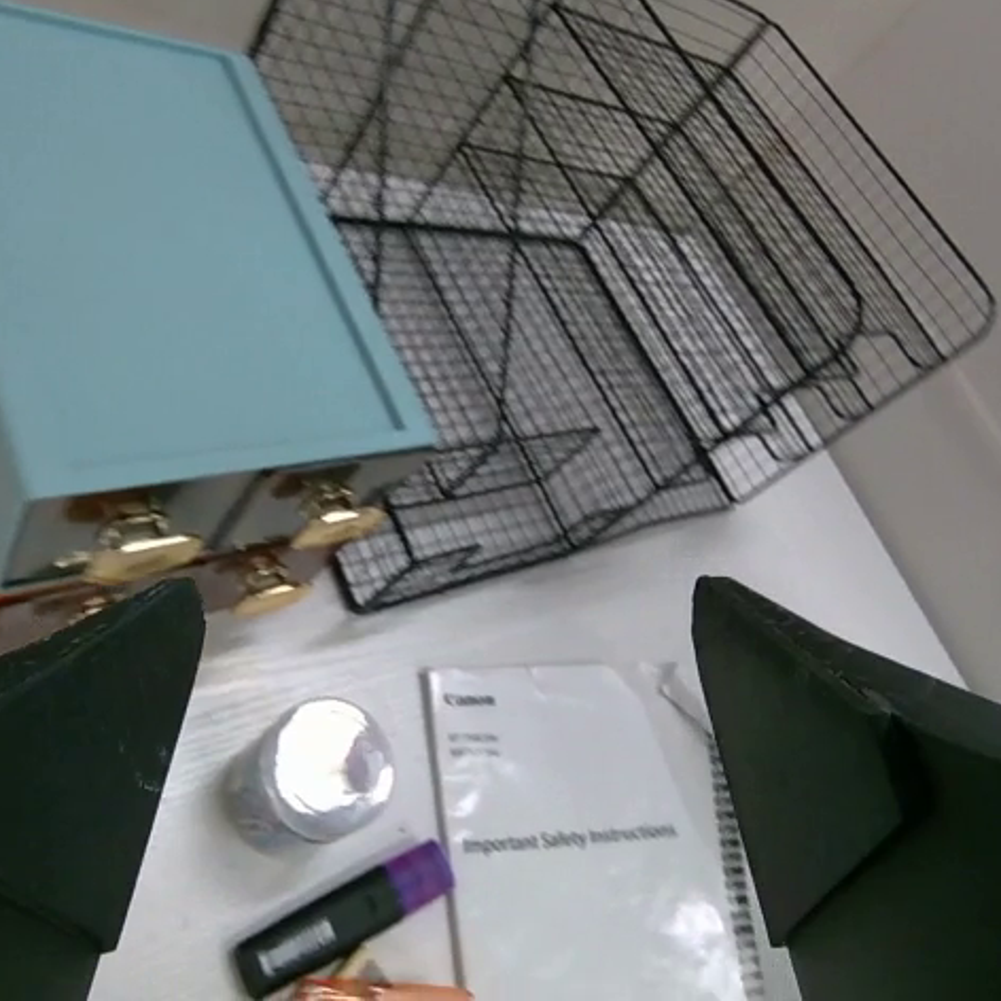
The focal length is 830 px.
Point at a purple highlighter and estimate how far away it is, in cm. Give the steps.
Pixel: (344, 921)
Edges: (329, 893), (358, 947)
Apparent span = sqrt((358 - 329)^2 + (947 - 893)^2) = 61 px
Physical span: about 2.6 cm
Distance = focal length * physical span / apparent span = 830 * 2.6 / 61 = 35.4 cm
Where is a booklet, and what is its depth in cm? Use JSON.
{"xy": [573, 832], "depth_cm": 46.7}
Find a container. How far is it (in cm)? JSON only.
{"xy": [312, 773], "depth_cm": 35.1}
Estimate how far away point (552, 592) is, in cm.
55.3
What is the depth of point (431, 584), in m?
0.497
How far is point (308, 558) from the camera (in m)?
0.400
